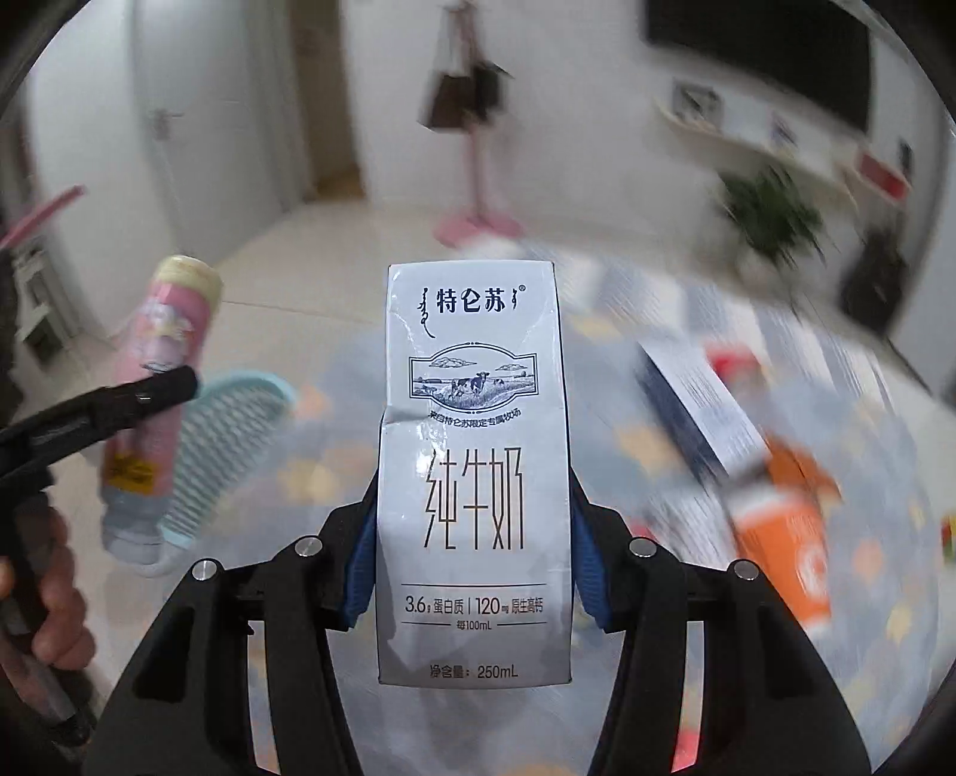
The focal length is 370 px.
Input: How wide must the gripper open to fit around the white milk carton @ <472, 564>?
Output: The white milk carton @ <472, 564> measures 53 millimetres across.
Input: For this image, determine the depth of the white milk carton @ <472, 564>.
Output: The white milk carton @ <472, 564> sits 91 millimetres from the camera.
